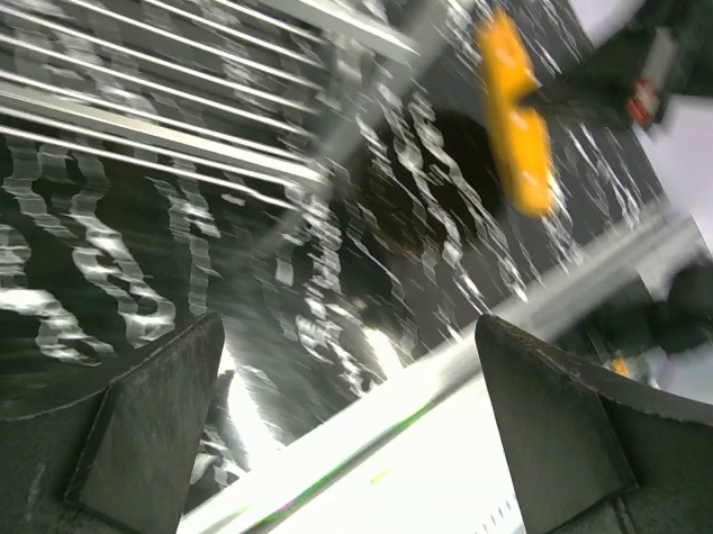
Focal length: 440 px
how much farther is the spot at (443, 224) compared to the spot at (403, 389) 0.066 m
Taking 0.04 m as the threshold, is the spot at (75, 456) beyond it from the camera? Yes
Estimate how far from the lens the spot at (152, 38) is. 0.356 m
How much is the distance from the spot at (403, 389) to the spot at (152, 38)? 0.360 m
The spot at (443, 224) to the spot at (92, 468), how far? 0.405 m
